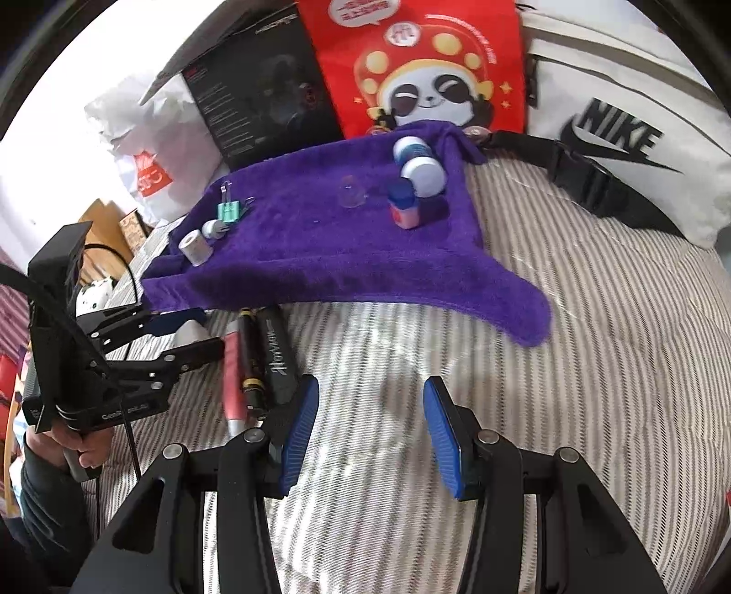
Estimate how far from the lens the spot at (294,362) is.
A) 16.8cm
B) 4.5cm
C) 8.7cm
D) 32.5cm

A

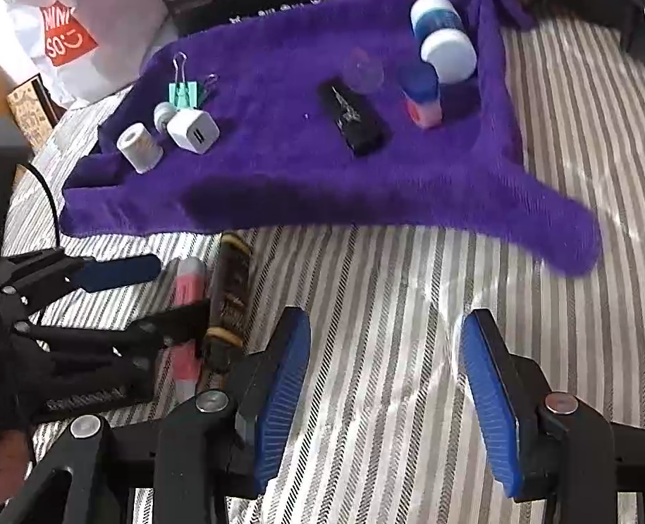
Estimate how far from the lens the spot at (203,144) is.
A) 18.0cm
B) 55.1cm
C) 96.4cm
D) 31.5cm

D

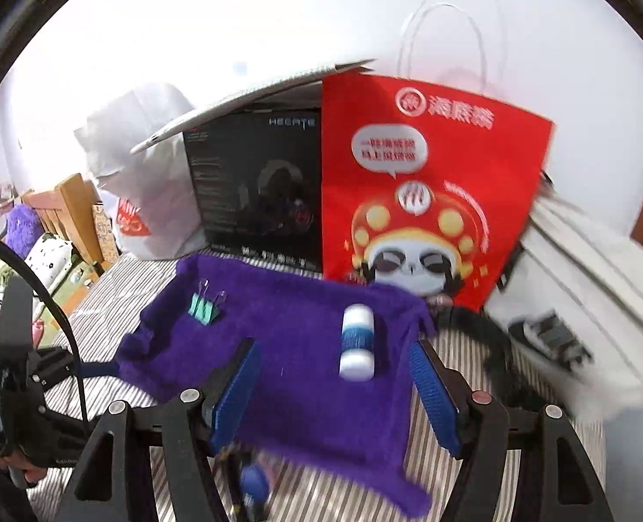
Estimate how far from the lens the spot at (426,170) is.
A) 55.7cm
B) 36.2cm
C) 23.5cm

C

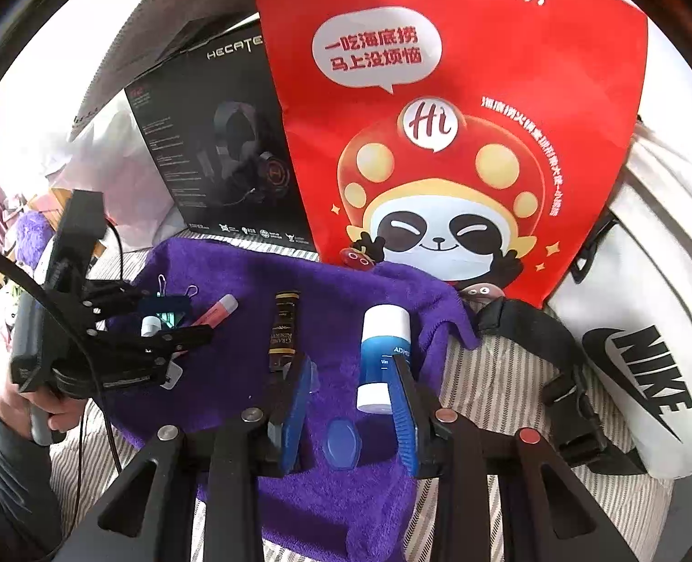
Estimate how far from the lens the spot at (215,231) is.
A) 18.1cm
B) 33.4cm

B

